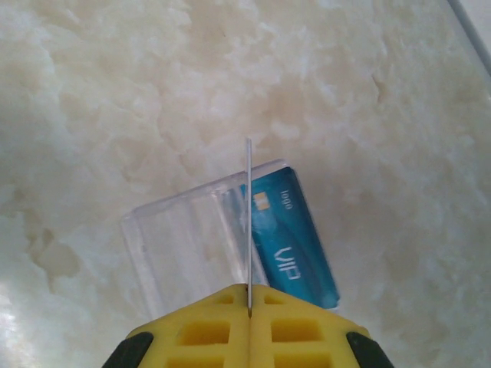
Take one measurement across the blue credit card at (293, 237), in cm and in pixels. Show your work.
Real size ≈ 4.1 cm
Edges: (257, 250), (316, 230)
Size in the image = √((316 − 257)² + (250 − 230)²) = 62 px
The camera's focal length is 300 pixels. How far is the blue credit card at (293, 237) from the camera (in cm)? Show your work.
Depth = focal length × real size / size in the image = 300 × 4.1 / 62 = 19.8 cm
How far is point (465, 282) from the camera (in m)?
0.274
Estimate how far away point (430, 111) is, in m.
0.293
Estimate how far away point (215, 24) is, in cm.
26.4
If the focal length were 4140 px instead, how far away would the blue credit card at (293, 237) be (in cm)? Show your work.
Depth = focal length × real size / size in the image = 4140 × 4.1 / 62 = 273.8 cm
